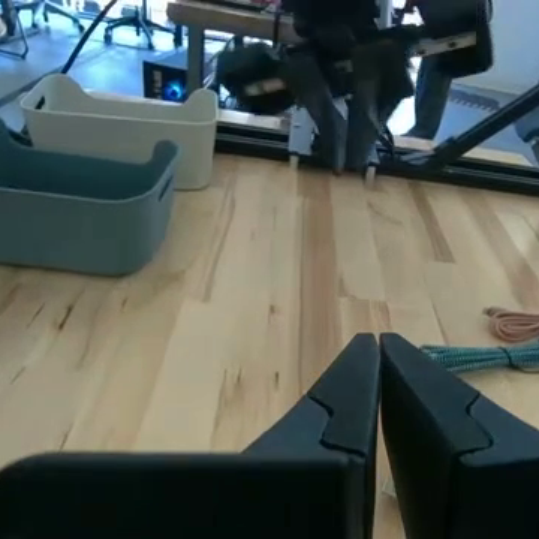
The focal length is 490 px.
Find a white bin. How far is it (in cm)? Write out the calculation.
Position in the image: (84, 125)
Endpoints: (26, 122), (212, 142)
Apparent span = √((212 − 26)² + (142 − 122)²) = 187 px
Real span ≈ 18.1 cm
Depth = focal length × real span / apparent span = 490 × 18.1 / 187 = 47.4 cm
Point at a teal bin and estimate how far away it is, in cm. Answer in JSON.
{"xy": [8, 202], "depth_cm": 35.5}
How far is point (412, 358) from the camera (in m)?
0.090
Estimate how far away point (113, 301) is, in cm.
39.2
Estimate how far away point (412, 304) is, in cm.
45.5
